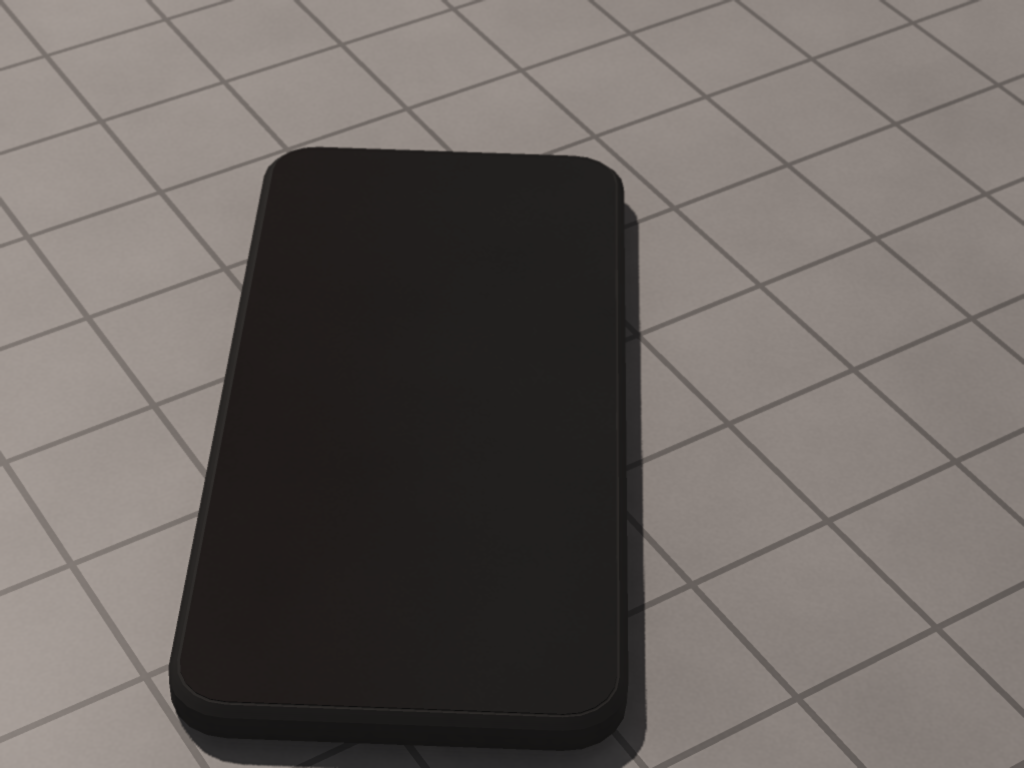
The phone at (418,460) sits 395 mm from the camera.
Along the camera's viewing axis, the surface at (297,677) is 357 mm out.
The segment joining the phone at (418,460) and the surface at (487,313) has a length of 43 mm.
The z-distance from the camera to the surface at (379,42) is 510 mm.
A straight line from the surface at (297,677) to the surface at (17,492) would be 74 mm long.
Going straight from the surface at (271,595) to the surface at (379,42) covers 180 mm.
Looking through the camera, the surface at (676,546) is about 392 mm away.
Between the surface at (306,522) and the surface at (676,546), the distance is 65 mm.
